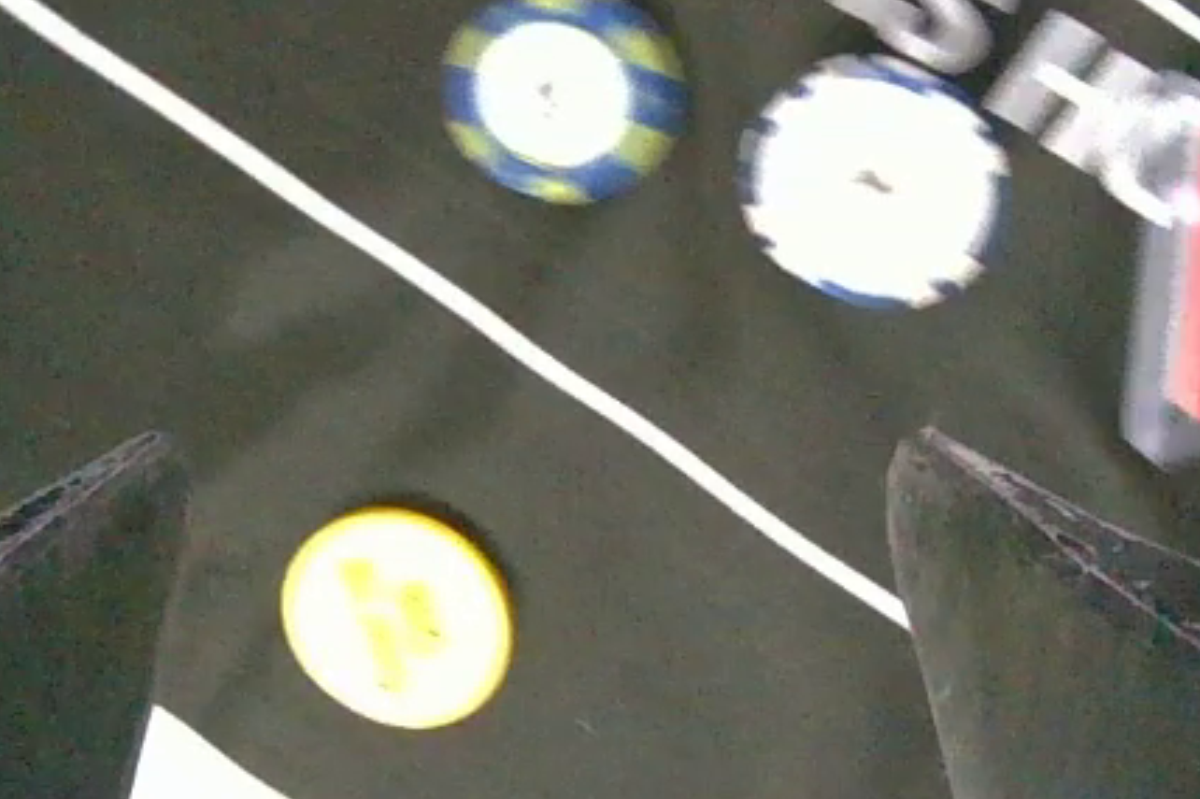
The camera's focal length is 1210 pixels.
1. Tell me whether the blue-and-white chip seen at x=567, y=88 needs to go down or up in the image to reach the yellow Big Blind disc.
Down.
2. Suppose the fingers open to 10 centimeters. Is the yellow Big Blind disc narrow enough to slip between them?
Yes.
